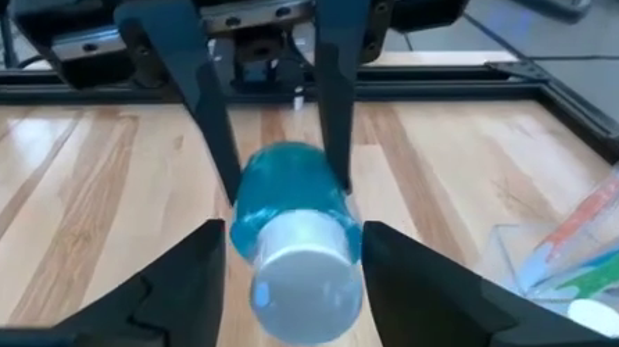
Please estimate the fingertips' distance from the cap located at <303, 278>. (Unit: metres)

approximately 0.024 metres

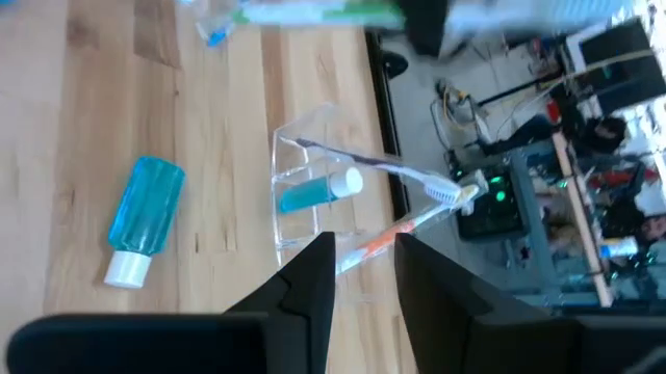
Please estimate the fingertips' distance from the teal tube located at <144, 220>. (Unit: metres)

approximately 0.186 metres

